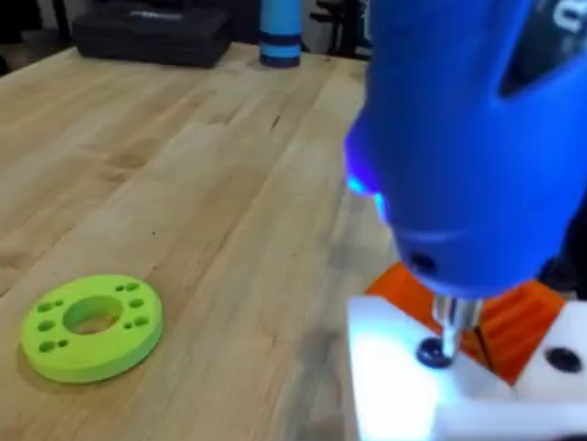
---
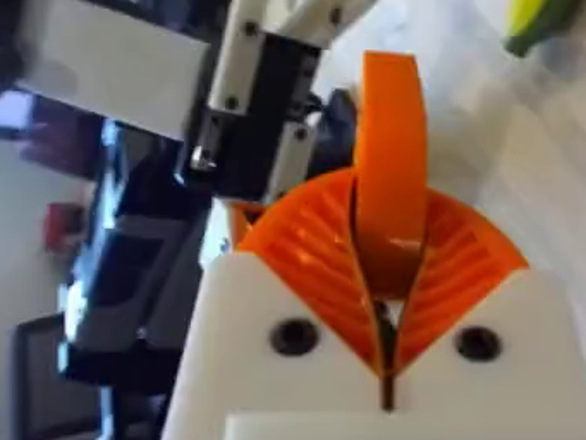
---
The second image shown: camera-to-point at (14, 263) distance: 120 inches
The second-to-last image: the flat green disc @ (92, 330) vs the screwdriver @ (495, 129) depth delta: 11 inches
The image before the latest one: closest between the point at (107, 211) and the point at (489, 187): The point at (489, 187)
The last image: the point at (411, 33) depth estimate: 20 inches
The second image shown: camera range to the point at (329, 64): 25 inches
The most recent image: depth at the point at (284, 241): 7 inches
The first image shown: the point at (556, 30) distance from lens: 3 inches
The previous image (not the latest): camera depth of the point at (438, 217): 3 inches
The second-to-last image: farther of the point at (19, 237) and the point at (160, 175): The point at (160, 175)
